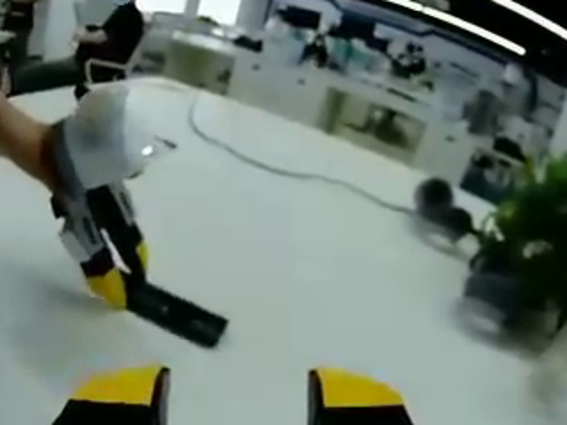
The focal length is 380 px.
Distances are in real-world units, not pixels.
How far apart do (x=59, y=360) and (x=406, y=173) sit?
0.990m

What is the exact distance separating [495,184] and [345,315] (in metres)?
2.572

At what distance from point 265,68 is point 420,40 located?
2.491m

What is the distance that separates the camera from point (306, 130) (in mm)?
1148

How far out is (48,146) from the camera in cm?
26.2

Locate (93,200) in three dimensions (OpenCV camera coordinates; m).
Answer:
(-0.183, -0.010, 0.330)

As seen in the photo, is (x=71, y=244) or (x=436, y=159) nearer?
(x=71, y=244)

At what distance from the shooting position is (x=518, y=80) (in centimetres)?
359.7

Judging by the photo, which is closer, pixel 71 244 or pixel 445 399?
pixel 71 244

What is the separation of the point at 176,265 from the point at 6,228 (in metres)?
0.222

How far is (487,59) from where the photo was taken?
12.149 feet

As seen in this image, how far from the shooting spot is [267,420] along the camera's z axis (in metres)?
0.287

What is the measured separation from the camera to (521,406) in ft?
1.176

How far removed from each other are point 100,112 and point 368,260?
0.443 m

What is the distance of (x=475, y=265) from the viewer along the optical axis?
576mm

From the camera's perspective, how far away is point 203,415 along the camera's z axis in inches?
10.77

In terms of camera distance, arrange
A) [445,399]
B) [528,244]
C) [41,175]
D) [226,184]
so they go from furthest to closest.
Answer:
[226,184], [528,244], [445,399], [41,175]

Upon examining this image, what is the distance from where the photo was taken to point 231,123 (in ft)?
3.251

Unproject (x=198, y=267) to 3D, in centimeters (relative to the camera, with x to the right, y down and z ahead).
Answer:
(-10.1, 6.7, 43.9)

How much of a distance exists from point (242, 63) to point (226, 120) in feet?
6.007

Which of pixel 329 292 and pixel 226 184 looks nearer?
pixel 329 292

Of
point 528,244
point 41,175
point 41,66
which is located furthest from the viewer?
point 41,66

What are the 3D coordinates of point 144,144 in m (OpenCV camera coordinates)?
(-0.111, -0.054, 0.284)
